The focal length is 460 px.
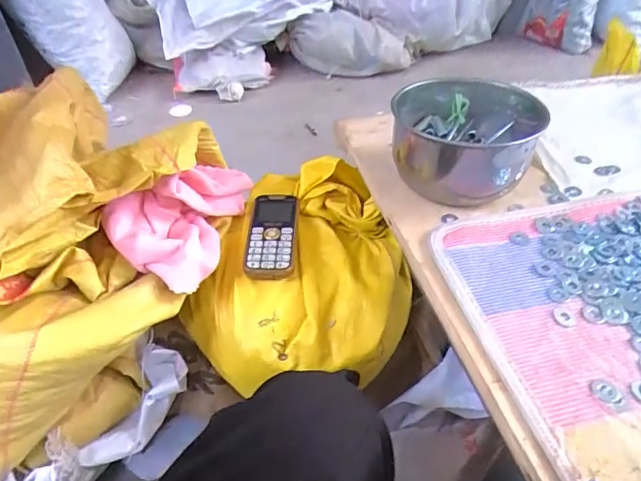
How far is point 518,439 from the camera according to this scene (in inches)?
12.71

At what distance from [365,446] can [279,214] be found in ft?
0.927

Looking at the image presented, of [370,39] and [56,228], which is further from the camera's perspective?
[370,39]

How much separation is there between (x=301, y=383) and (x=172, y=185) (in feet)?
0.841

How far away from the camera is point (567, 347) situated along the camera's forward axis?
37.3 centimetres

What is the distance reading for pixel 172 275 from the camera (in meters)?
0.485

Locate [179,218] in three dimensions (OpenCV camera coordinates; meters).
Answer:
(-0.169, -0.026, 0.547)

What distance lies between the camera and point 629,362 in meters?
0.363

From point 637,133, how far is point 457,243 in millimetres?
385

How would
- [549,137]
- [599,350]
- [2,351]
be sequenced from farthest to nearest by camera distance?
[549,137] > [2,351] > [599,350]

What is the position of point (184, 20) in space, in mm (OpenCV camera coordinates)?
(-402, -651, 1353)

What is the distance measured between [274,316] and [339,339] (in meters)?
0.075

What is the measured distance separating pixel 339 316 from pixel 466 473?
0.262 metres

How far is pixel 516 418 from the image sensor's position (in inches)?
13.03

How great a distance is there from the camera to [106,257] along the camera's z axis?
51.3cm

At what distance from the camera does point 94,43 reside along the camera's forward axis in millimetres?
1580

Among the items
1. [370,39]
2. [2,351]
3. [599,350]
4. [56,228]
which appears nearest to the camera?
[599,350]

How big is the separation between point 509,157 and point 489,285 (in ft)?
0.457

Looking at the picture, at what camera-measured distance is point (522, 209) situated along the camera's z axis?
51.2cm

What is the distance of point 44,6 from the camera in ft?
4.879

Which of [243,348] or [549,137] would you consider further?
[549,137]

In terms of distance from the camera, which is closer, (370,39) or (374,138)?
(374,138)

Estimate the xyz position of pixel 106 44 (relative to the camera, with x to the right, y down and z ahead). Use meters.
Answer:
(-0.720, -0.661, 1.539)
